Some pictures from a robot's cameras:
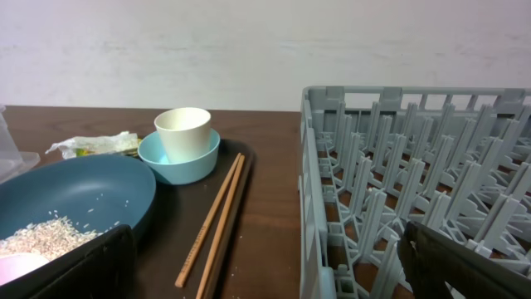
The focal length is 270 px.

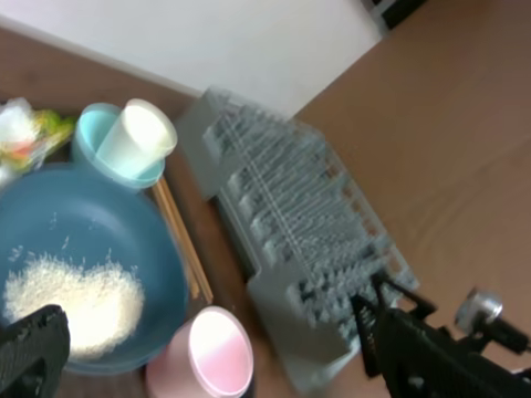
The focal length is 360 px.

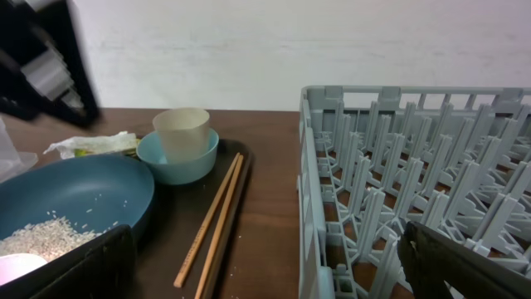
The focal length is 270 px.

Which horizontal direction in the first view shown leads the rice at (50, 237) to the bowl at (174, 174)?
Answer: right
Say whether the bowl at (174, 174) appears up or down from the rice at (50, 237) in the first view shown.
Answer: up
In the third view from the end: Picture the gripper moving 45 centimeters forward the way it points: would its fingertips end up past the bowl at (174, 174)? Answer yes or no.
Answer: Yes.
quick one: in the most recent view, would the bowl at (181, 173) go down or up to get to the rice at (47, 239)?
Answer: down
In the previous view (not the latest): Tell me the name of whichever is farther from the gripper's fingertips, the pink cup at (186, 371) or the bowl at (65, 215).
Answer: bowl
